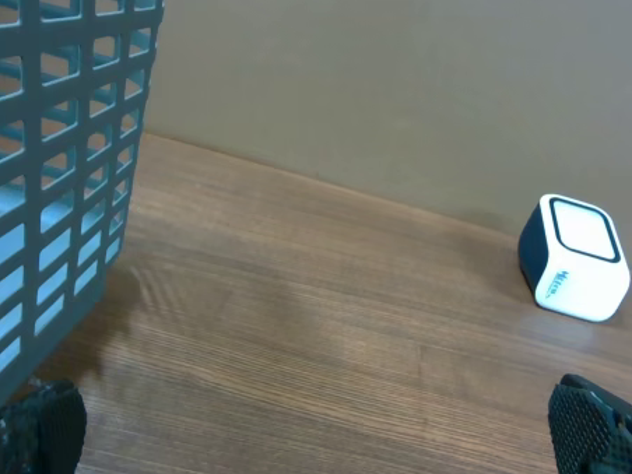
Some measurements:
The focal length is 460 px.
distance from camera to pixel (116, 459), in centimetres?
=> ~24.2 centimetres
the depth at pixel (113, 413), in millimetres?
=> ~264 millimetres
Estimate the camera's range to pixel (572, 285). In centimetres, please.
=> ~45.9 centimetres
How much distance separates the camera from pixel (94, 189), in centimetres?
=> ~26.1 centimetres
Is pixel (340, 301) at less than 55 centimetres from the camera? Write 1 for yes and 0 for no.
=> 1
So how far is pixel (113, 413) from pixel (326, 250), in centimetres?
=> ~26.2 centimetres
